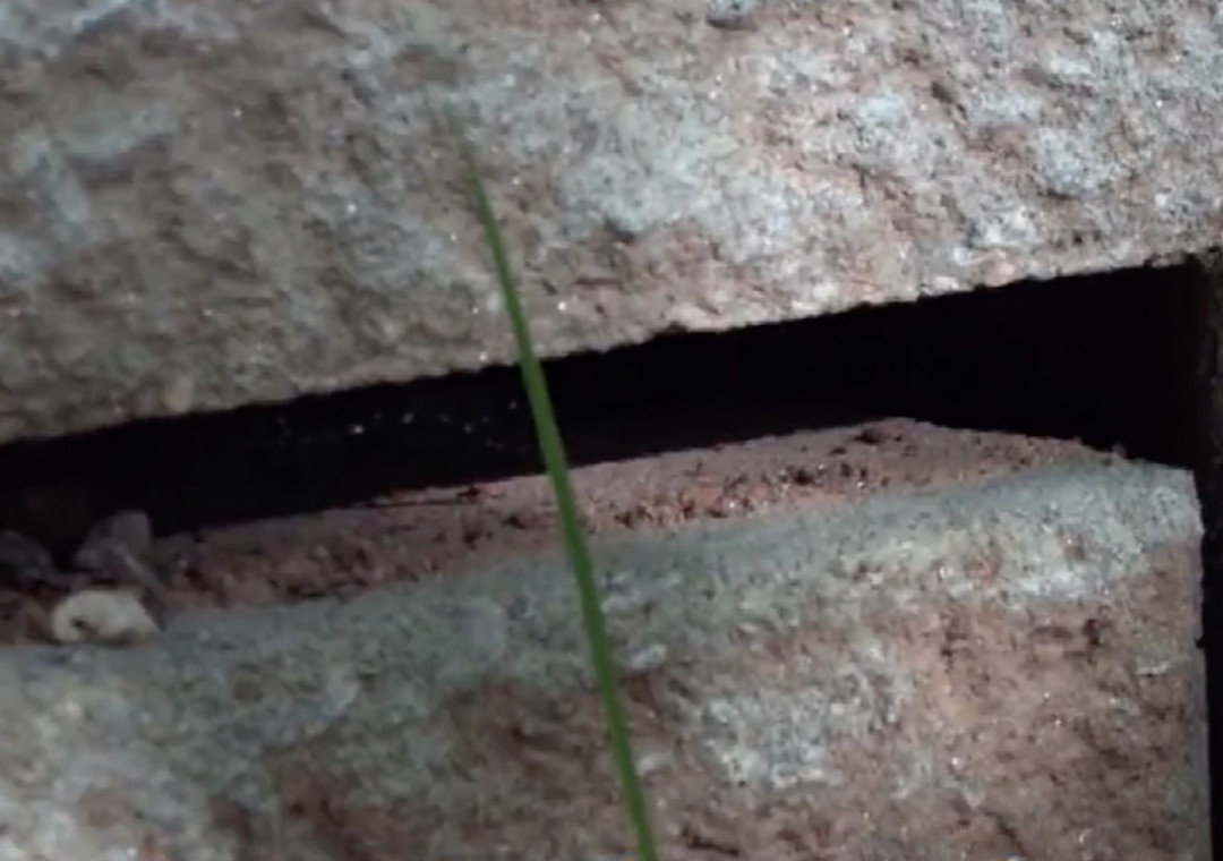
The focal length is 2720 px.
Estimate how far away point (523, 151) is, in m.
0.263
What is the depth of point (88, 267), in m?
0.254
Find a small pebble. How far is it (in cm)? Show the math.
Pixel: (102, 619)
Edge pixels: (51, 616), (155, 621)
Apparent size = sqrt((155 - 51)^2 + (621 - 616)^2) = 104 px
True size: about 1.0 cm
Depth = focal length * true size / apparent size = 2720 * 1.0 / 104 = 26.2 cm
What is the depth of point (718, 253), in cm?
26.9
